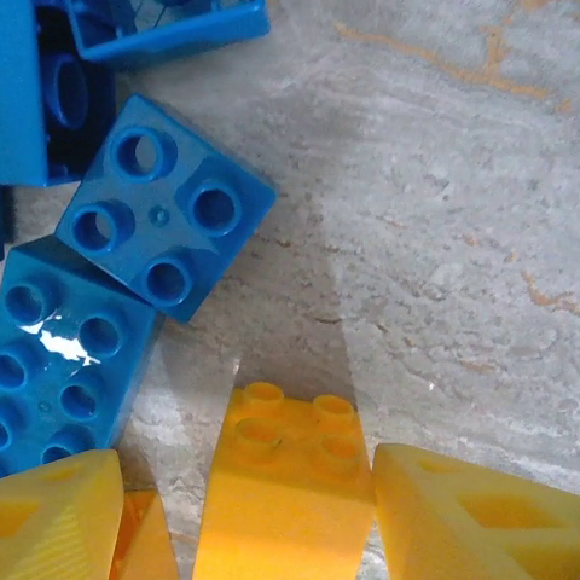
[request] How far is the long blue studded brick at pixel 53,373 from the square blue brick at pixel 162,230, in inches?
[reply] 1.6
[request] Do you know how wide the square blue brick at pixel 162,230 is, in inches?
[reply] 1.2
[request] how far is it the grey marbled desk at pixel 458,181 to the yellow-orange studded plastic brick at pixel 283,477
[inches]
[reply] 2.7
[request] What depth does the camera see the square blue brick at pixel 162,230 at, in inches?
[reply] 3.4
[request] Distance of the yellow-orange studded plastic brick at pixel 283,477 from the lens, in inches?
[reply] 3.4
